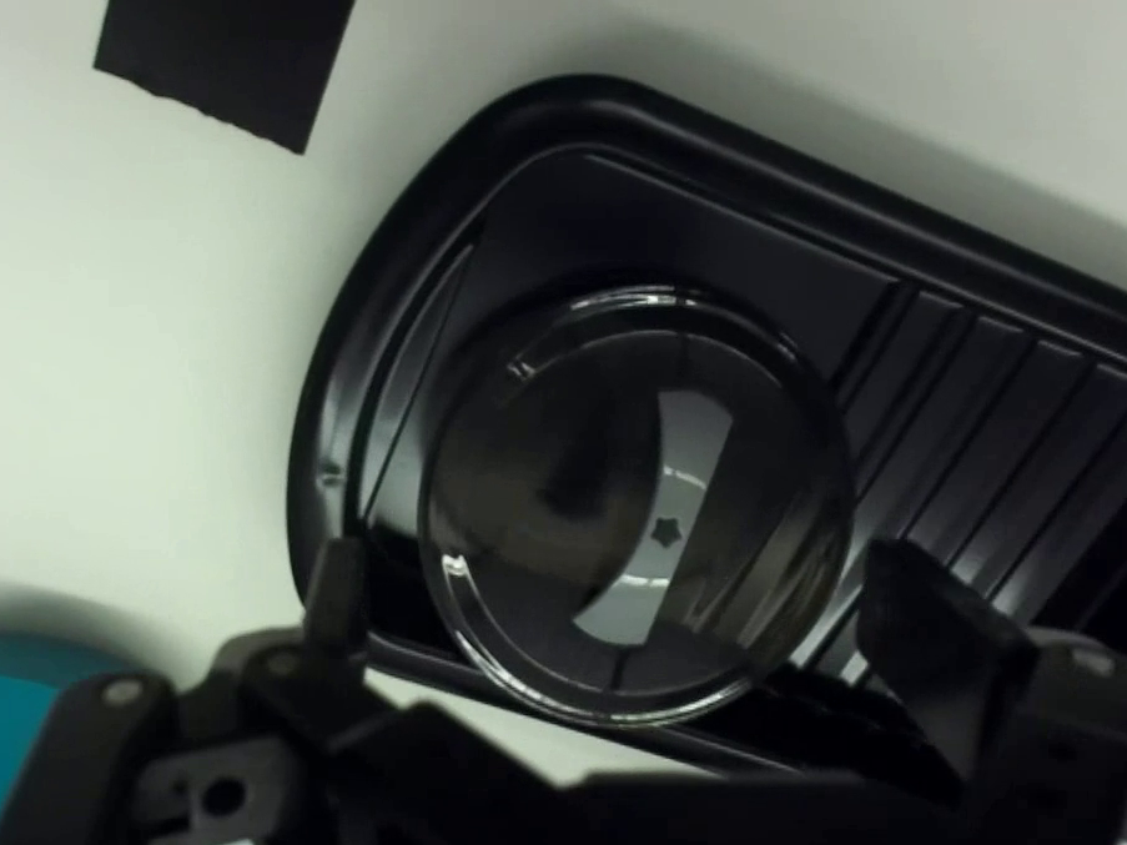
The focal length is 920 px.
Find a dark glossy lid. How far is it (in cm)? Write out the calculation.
Location: (642, 494)
Edge pixels: (419, 506), (850, 506)
Span in the image = 850 - 419 = 431 px
Real span ~ 10.7 cm
Depth = focal length * real span / span in the image = 920 * 10.7 / 431 = 22.8 cm
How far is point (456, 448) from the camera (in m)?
0.226
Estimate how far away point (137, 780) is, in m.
0.095
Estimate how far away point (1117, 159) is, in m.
0.208
